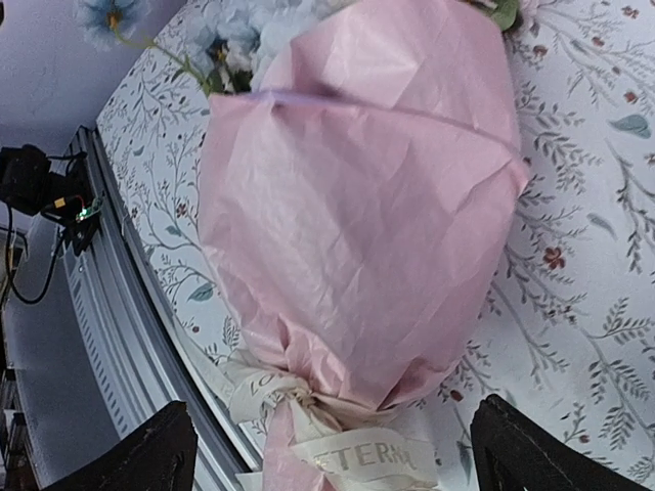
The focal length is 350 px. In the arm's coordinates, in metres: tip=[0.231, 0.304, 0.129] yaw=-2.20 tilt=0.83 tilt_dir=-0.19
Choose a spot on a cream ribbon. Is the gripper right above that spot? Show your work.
Cream ribbon: at (372, 457)
Where the gripper would land: (382, 398)
Offset right in the picture ≈ -0.003 m
Offset up in the picture ≈ -0.025 m
Picture right, in the arm's axes = (cos(yaw), sin(yaw)) = (cos(-2.20), sin(-2.20)) = (-0.589, -0.808)
Picture up, in the arm's axes = (-sin(yaw), cos(yaw)) = (0.808, -0.589)
Move = offset right × picture right + offset up × picture up = -0.003 × (-0.589, -0.808) + (-0.025) × (0.808, -0.589) = (-0.018, 0.017) m
New position = tip + move = (0.231, 0.304) + (-0.018, 0.017) = (0.213, 0.321) m
Distance to move = √((-0.018)² + 0.017²) = 0.025 m
Lined up (within 0.02 m)? 0.025 ≥ 0.02, so no
